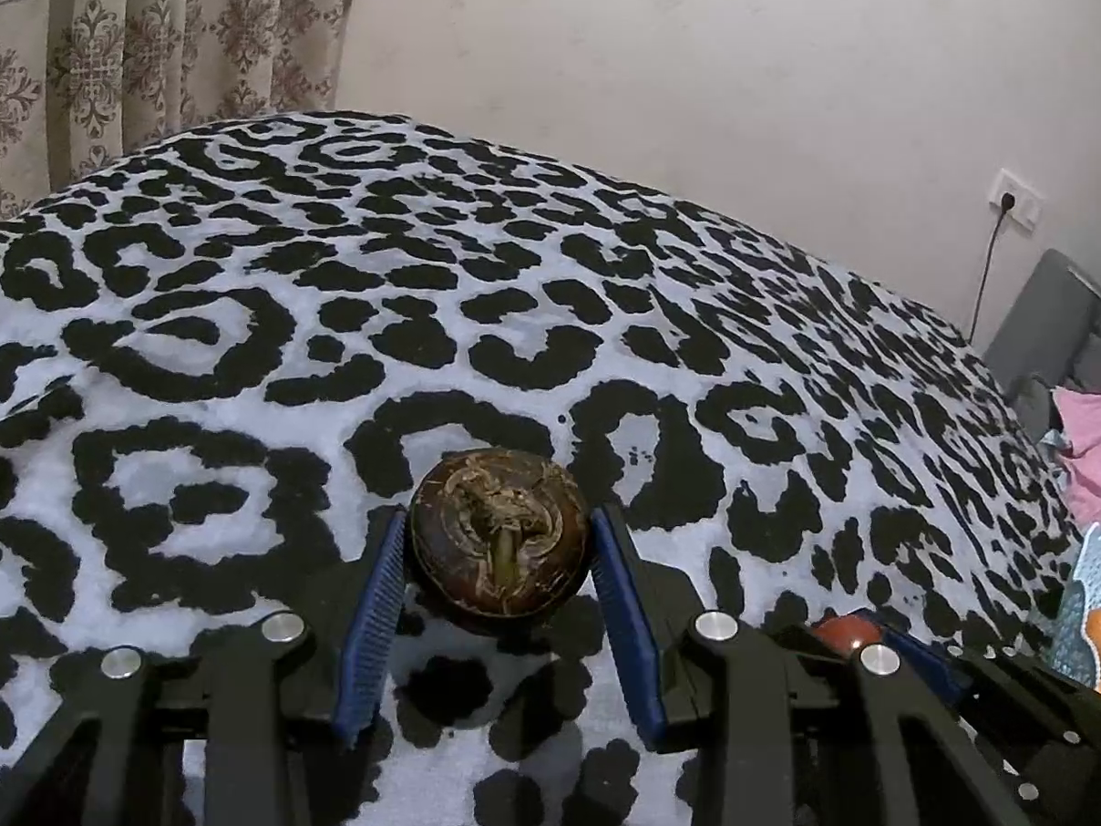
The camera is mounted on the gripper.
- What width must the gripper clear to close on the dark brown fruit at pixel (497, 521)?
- 4 cm
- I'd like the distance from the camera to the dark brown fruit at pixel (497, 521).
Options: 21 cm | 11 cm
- 11 cm
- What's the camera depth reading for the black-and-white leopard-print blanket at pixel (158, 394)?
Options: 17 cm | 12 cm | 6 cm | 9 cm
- 17 cm
